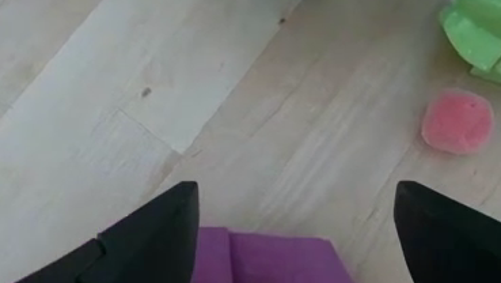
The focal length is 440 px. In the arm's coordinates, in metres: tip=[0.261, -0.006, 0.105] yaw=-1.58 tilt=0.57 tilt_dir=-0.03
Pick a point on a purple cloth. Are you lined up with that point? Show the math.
Purple cloth: pixel (255, 265)
Going straight down, the gripper lands at: (280, 216)
Error right in the image: about -0.012 m
Error up in the image: about -0.023 m
Image right, in the arm's axes = (cos(yaw), sin(yaw)) = (cos(-1.58), sin(-1.58)) = (-0.009, -1.000)
Image up, in the arm's axes = (-sin(yaw), cos(yaw)) = (1.000, -0.009)
Move = error right * image right + error up * image up = -0.012 * (-0.009, -1.000) + (-0.023) * (1.000, -0.009) = (-0.023, 0.012) m
Target = tip + move = (0.261, -0.006) + (-0.023, 0.012) = (0.238, 0.006) m
Distance to move = sqrt((-0.023)^2 + 0.012^2) = 0.026 m
Lined up (within 0.02 m)? 0.026 >= 0.02, so no
